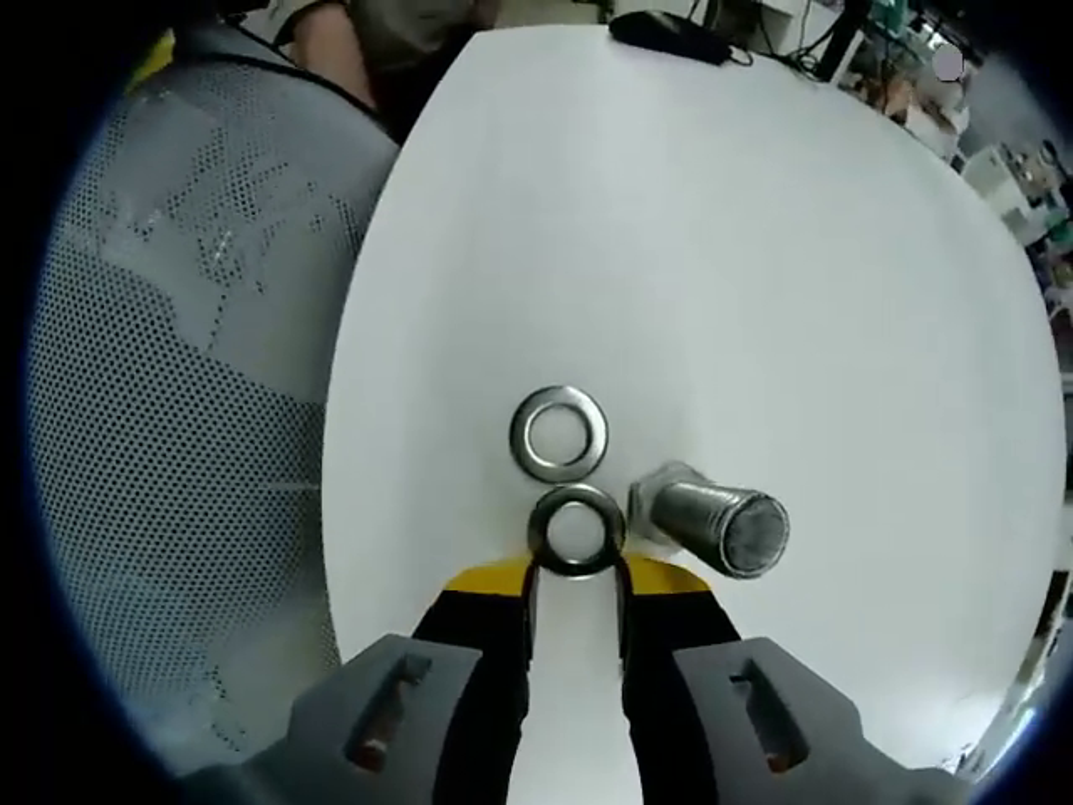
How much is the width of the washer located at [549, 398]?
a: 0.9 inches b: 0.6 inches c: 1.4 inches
c
